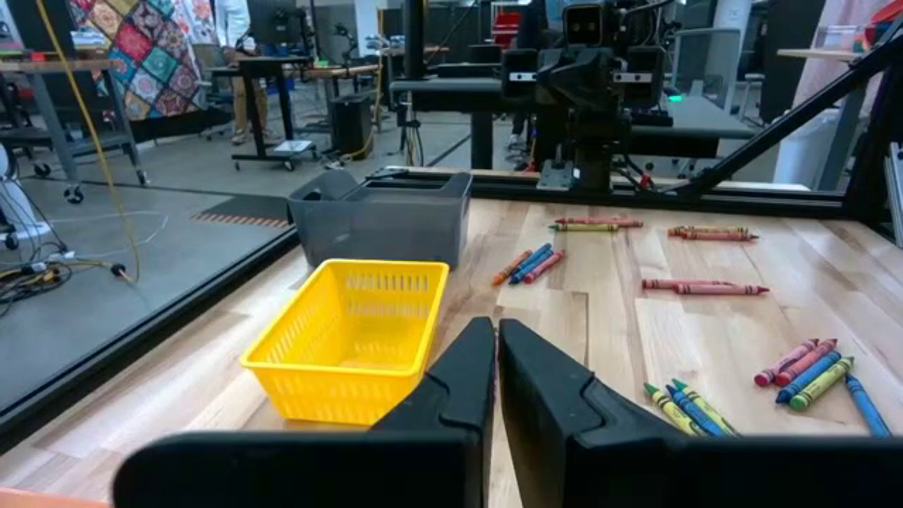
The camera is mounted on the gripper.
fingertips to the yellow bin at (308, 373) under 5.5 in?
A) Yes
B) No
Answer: B
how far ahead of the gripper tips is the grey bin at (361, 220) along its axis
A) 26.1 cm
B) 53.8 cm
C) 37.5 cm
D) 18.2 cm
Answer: C
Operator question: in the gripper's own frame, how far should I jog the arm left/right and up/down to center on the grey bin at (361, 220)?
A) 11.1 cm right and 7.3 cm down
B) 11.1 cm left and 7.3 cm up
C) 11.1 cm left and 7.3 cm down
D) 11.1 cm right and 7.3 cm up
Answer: C
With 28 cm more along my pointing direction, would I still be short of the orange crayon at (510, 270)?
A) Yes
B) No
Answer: A
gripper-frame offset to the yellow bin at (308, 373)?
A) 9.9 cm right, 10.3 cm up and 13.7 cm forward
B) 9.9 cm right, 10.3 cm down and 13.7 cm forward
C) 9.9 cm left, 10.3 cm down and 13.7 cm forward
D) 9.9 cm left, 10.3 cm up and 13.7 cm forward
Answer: C
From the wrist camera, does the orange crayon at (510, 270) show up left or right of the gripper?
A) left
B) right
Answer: B
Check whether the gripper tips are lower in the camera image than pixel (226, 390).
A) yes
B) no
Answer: B
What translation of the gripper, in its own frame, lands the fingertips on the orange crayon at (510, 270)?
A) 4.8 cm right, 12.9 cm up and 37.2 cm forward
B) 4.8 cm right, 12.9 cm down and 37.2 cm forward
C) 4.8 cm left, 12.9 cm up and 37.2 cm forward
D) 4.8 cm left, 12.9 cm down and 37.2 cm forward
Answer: B
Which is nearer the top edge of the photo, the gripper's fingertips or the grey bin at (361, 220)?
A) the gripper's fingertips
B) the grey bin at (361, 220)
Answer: B
